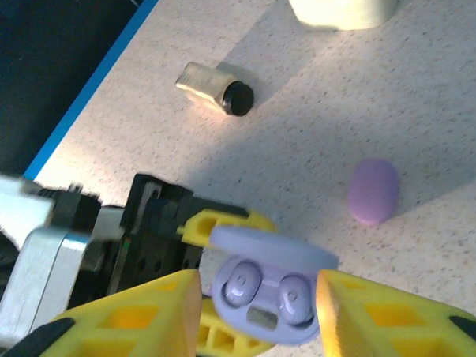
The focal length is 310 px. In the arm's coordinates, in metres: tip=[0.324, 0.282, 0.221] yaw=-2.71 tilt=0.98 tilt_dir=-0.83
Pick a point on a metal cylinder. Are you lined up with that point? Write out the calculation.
Metal cylinder: at (213, 88)
Going straight down, the gripper lands at: (311, 296)
Gap right in the image ≈ -0.129 m
Gap up in the image ≈ 0.246 m
Image right, in the arm's axes = (cos(yaw), sin(yaw)) = (cos(-2.71), sin(-2.71)) = (-0.908, -0.418)
Image up, in the arm's axes = (-sin(yaw), cos(yaw)) = (0.418, -0.908)
Move = gap right × image right + gap up × image up = -0.129 × (-0.908, -0.418) + 0.246 × (0.418, -0.908) = (0.220, -0.169) m
New position = tip + move = (0.324, 0.282) + (0.220, -0.169) = (0.544, 0.113) m
Distance to move = √(0.220² + (-0.169)²) = 0.277 m
Lined up (within 0.02 m)? 0.277 ≥ 0.02, so no
